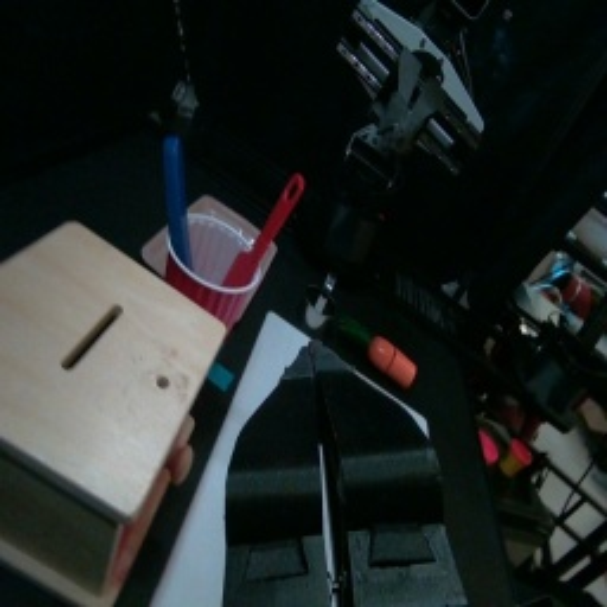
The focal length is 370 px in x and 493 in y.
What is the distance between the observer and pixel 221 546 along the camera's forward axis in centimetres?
6.9

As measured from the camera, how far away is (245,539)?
7.0cm

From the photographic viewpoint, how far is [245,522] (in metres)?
0.07

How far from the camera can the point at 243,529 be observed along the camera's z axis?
6.9 centimetres

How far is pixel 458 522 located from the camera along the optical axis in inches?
2.83

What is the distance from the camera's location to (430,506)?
71 millimetres
